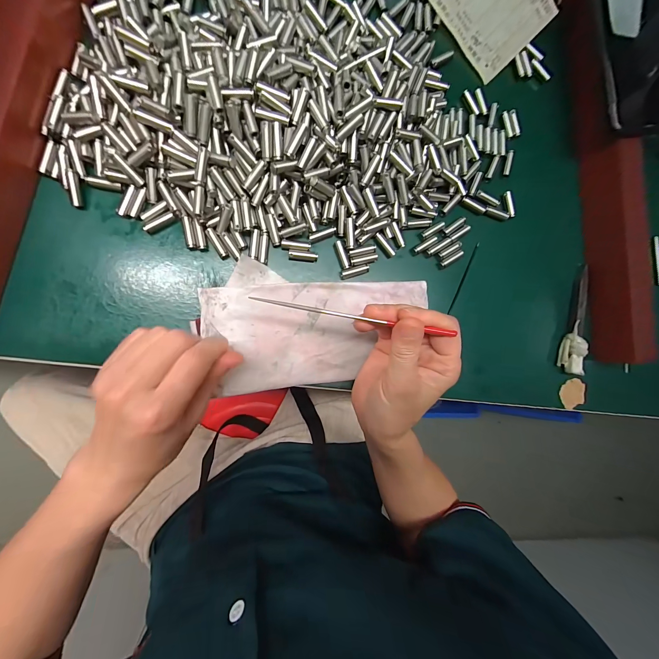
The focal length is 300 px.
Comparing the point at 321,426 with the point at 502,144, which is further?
the point at 321,426

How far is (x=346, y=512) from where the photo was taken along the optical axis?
0.32 m

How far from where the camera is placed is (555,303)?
0.997ft

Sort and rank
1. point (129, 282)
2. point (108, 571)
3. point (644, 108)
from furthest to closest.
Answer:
point (108, 571), point (644, 108), point (129, 282)

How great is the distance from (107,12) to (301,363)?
11.95 inches

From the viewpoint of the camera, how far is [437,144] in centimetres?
25.9

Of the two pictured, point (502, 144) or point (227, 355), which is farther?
point (502, 144)

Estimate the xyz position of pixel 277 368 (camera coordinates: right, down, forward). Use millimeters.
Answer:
(-43, 32, 249)

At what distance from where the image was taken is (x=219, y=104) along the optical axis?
0.687 feet

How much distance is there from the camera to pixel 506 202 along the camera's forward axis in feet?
0.93

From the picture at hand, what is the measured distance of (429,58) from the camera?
0.893 feet

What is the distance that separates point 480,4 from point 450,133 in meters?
0.12

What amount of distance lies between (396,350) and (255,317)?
121mm

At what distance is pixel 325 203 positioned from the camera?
25.5cm

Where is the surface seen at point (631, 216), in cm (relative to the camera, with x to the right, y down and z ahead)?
(26.7, -10.0, 26.4)

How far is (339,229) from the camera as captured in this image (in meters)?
0.26

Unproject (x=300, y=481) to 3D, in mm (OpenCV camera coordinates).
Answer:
(-36, 189, 371)

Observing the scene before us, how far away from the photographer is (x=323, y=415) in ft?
1.49

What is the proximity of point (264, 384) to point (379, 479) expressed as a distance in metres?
0.17

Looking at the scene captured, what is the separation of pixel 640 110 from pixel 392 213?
1.118 ft

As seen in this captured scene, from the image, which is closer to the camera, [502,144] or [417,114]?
[417,114]

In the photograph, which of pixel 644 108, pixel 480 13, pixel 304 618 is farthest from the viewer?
pixel 644 108

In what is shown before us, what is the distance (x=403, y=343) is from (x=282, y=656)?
0.18 meters
